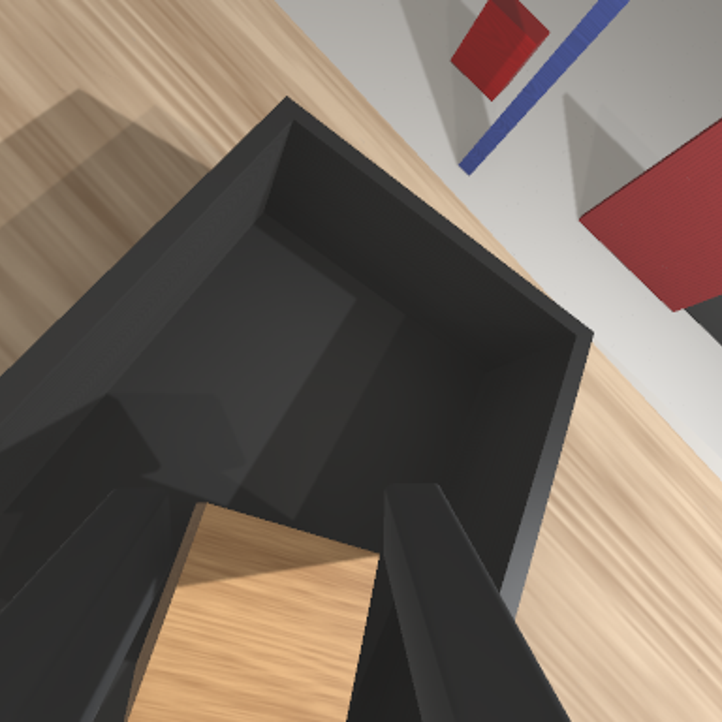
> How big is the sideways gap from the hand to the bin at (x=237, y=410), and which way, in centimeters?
left: 1.8
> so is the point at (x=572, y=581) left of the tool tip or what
Nope.
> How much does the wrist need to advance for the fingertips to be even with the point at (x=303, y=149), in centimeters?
6.0
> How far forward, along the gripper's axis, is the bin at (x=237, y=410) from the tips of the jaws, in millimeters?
50
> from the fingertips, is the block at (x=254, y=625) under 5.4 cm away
Yep.
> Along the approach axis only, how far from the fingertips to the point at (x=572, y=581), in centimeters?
5.8
